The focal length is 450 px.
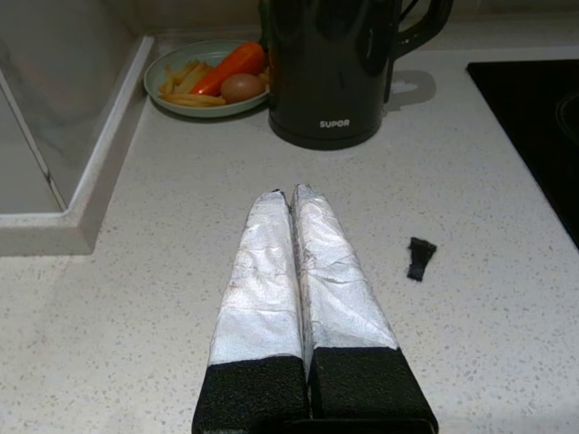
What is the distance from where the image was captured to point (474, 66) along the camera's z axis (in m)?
0.68

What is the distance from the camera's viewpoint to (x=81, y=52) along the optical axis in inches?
17.56

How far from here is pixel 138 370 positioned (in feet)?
1.10

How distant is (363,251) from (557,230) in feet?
0.62

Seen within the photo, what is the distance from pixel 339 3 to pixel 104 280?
33.9 cm

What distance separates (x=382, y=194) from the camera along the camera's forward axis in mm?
486

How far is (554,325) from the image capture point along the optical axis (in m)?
0.38

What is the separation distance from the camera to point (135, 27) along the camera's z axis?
635 mm

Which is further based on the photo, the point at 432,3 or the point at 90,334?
the point at 432,3

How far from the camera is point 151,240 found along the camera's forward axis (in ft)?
1.42

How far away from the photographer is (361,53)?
1.540 ft

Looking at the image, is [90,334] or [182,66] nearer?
[90,334]

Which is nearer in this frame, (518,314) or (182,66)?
(518,314)

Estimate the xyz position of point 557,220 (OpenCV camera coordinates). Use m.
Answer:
(0.260, 0.004, 0.462)

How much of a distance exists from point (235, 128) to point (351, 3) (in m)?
0.21

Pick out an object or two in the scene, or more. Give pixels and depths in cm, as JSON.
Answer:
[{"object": "kettle", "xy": [327, 57], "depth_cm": 46.7}]

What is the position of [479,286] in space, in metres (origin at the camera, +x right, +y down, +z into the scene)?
(0.163, 0.061, 0.403)

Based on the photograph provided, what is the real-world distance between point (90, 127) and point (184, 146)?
0.12m
